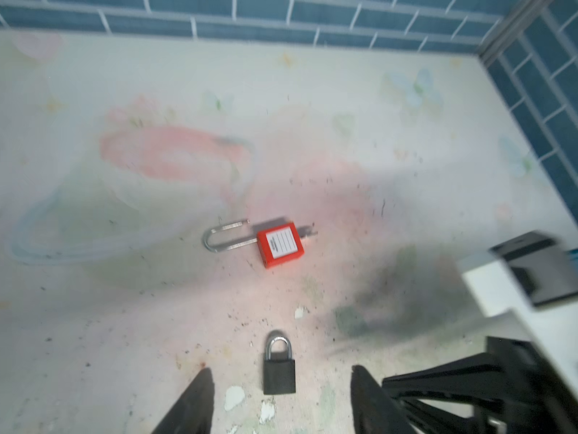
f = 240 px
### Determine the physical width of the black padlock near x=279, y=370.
Roughly 3.3 centimetres.

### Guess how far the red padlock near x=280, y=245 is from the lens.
Roughly 27.5 centimetres.

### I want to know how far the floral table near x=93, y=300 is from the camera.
Roughly 23.8 centimetres.

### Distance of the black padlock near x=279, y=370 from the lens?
Roughly 24.2 centimetres.

